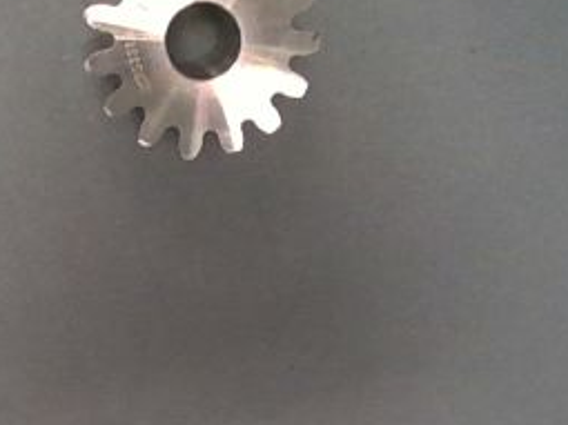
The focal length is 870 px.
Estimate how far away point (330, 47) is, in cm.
22.5
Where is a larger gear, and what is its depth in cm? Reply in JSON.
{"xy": [201, 34], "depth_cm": 19.1}
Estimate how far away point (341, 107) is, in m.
0.231
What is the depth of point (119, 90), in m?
0.192
